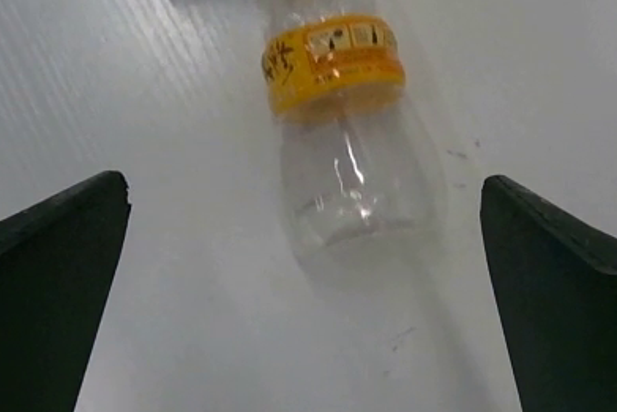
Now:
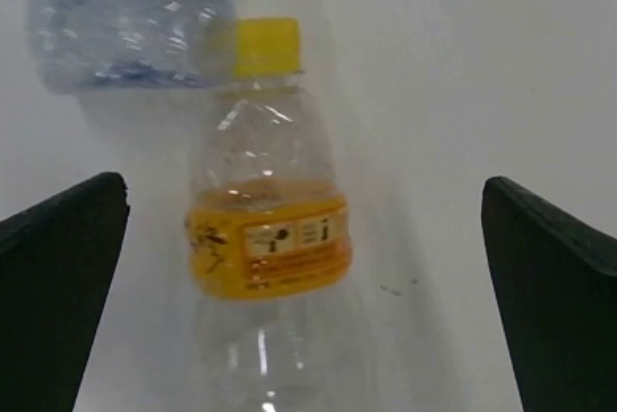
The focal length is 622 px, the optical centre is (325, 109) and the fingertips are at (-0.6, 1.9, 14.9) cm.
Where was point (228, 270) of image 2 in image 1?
[298, 72]
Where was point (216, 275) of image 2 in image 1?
[290, 82]
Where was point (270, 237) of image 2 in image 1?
[328, 36]
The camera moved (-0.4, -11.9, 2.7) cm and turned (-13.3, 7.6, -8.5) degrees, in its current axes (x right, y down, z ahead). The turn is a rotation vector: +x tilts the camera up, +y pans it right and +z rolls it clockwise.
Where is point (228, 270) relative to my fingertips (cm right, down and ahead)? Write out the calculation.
Match in image 1: (298, 72)
Lens distortion: small
Corrected for the turn = (298, 72) rotated by (13.3, -7.6, 8.5) degrees = (229, -89)
Parallax in y = -89 − 270 = -359 px
Pixels from centre = -89 − 109 = -198 px
Depth = (focal length × move down − pixels from centre × move ahead) / parallax = (622 × (-11.9) − (-198) × 2.7) / (-359) = (-7401.8 − (-534.6)) / (-359) = -6867.2 / (-359) = 19.1 cm
Right of the camera = (x − centre x) × depth / focal length = (228 − 325) × 19.1 / 622 = -3.0 cm
Down from the camera = (y − centre y) × depth / focal length = (270 − 109) × 19.1 / 622 = 4.9 cm
Offset = (right, down, depth) − fingertips = (-3.0, 4.9, 19.1) − (-0.6, 1.9, 14.9) = (-2.4, 3.0, 4.2) cm
Would closing now pinch that exact spot? no
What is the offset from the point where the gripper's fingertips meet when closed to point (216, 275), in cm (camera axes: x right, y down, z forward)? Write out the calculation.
Match in image 1: (290, 82)
Lens distortion: small
Corrected for the turn = (290, 82) rotated by (13.3, -7.6, 8.5) degrees = (219, -80)
Parallax in y = -80 − 275 = -355 px
Pixels from centre = -80 − 109 = -189 px
Depth = (focal length × move down − pixels from centre × move ahead) / parallax = (622 × (-11.9) − (-189) × 2.7) / (-355) = (-7401.8 − (-510.3)) / (-355) = -6891.5 / (-355) = 19.4 cm
Right of the camera = (x − centre x) × depth / focal length = (216 − 325) × 19.4 / 622 = -3.4 cm
Down from the camera = (y − centre y) × depth / focal length = (275 − 109) × 19.4 / 622 = 5.2 cm
Offset = (right, down, depth) − fingertips = (-3.4, 5.2, 19.4) − (-0.6, 1.9, 14.9) = (-2.8, 3.3, 4.5) cm
Would closing now pinch that exact spot? no
